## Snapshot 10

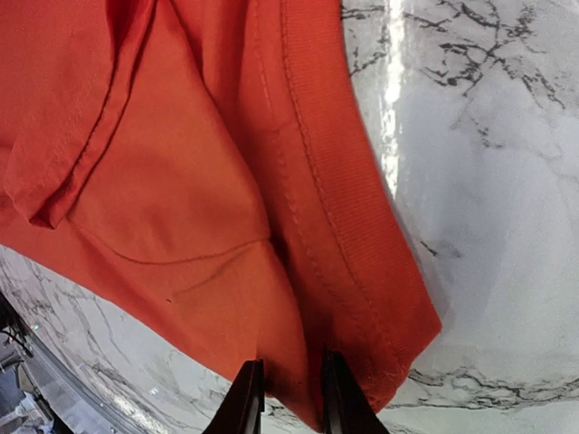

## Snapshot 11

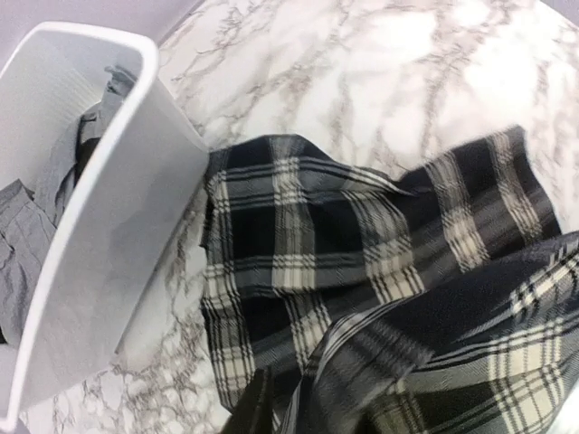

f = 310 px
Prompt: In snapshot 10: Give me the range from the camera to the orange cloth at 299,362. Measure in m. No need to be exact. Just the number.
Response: 0.09

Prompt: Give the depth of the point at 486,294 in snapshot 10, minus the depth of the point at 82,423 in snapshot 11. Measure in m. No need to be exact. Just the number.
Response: -0.22

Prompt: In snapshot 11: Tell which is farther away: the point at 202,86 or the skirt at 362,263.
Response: point at 202,86

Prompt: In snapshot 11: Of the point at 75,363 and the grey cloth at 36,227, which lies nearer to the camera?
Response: point at 75,363

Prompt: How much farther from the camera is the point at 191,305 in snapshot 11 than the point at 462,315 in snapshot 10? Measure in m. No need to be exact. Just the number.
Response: 0.21

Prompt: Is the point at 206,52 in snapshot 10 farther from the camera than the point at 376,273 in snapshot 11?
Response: No

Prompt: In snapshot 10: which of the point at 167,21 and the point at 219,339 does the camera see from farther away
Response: point at 219,339

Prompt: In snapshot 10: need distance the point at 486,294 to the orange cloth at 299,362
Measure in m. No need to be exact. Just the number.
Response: 0.06

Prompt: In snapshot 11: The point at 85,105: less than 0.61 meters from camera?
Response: Yes

